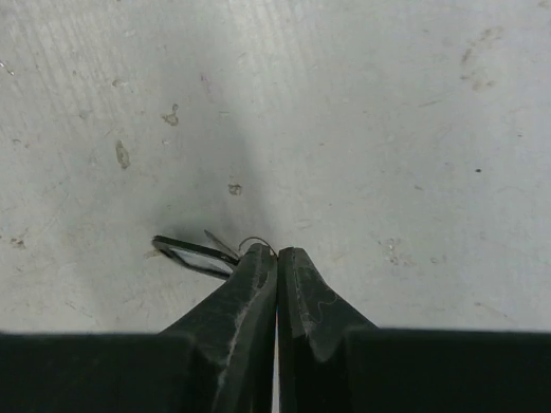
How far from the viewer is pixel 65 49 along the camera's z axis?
0.160 meters

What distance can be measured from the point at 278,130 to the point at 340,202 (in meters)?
0.040

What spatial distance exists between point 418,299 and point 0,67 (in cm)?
19.5

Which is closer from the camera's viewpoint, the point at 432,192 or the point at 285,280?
the point at 285,280

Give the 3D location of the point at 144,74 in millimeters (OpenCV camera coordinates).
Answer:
(-47, -48, 166)

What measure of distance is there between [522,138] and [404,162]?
0.054 m

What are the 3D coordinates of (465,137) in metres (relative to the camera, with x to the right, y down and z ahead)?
(0.080, -0.029, 0.191)

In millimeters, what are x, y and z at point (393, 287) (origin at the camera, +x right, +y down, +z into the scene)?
(55, 37, 211)

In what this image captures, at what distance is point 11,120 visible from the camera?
16.5cm

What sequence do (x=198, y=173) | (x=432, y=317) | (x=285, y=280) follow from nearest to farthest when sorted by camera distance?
(x=285, y=280) → (x=198, y=173) → (x=432, y=317)

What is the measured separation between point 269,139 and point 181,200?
0.042 meters

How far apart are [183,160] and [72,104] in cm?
4.4

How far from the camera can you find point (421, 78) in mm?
180

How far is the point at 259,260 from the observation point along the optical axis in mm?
124

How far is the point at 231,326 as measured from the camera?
0.080 meters

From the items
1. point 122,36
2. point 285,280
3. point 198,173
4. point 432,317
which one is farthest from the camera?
point 432,317

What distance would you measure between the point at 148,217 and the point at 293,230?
5.9 centimetres

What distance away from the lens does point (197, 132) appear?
6.91 inches

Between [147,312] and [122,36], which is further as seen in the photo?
[147,312]

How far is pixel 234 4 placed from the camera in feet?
0.531

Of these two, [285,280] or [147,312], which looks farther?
[147,312]

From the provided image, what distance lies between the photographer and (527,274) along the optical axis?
0.218 m

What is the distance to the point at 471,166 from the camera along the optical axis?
0.640 feet
